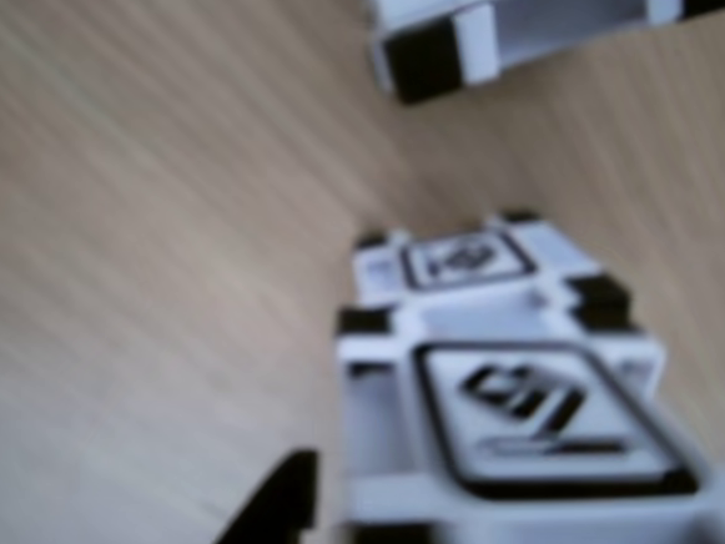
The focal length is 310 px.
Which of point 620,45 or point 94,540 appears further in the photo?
point 94,540

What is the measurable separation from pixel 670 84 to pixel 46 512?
0.307 meters

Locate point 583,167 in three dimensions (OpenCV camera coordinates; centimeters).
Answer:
(8.1, -3.8, 11.2)

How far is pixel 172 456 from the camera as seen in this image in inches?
5.23

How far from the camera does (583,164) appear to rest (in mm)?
112

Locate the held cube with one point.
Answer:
[524, 417]

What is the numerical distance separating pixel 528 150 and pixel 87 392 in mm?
183

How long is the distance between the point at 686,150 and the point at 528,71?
0.253 ft

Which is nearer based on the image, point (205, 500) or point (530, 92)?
point (530, 92)

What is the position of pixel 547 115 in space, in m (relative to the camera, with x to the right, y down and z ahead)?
(0.062, -0.052, 0.103)

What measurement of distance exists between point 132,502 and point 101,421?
2.04 inches

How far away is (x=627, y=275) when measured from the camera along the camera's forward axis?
13.4 centimetres

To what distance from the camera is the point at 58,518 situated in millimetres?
136

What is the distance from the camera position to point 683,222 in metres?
0.129

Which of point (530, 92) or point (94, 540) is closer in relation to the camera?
point (530, 92)

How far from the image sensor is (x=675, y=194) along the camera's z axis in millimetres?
123

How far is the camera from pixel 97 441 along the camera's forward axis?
12.4 centimetres

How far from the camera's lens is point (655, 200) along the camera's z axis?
122 millimetres
